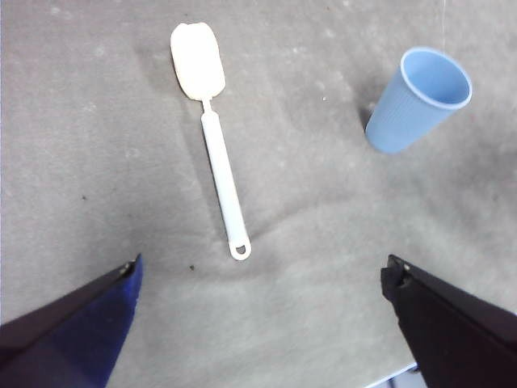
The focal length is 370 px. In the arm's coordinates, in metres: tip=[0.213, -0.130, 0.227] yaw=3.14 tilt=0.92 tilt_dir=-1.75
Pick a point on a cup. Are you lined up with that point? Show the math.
Cup: at (430, 86)
Spot straight below the gripper: (208, 354)
Error right in the picture ≈ 0.221 m
Error up in the picture ≈ 0.274 m
Picture right, in the arm's axes = (cos(yaw), sin(yaw)) = (cos(3.14), sin(3.14)) = (-1.000, 0.002)
Picture up, in the arm's axes = (-sin(yaw), cos(yaw)) = (-0.002, -1.000)
Move = error right × picture right + error up × picture up = 0.221 × (-1.000, 0.002) + 0.274 × (-0.002, -1.000) = (-0.222, -0.274) m
Target = tip + move = (0.213, -0.130) + (-0.222, -0.274) = (-0.009, -0.404) m
Distance to move = √((-0.222)² + (-0.274)²) = 0.353 m
Lined up (within 0.02 m)? 0.353 ≥ 0.02, so no
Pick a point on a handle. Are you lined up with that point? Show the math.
Handle: at (239, 244)
Spot straight below the gripper: (208, 354)
Error right in the picture ≈ 0.021 m
Error up in the picture ≈ 0.098 m
Picture right, in the arm's axes = (cos(yaw), sin(yaw)) = (cos(3.14), sin(3.14)) = (-1.000, 0.002)
Picture up, in the arm's axes = (-sin(yaw), cos(yaw)) = (-0.002, -1.000)
Move = error right × picture right + error up × picture up = 0.021 × (-1.000, 0.002) + 0.098 × (-0.002, -1.000) = (-0.021, -0.098) m
Target = tip + move = (0.213, -0.130) + (-0.021, -0.098) = (0.192, -0.228) m
Distance to move = √((-0.021)² + (-0.098)²) = 0.100 m
Lined up (within 0.02 m)? 0.100 ≥ 0.02, so no
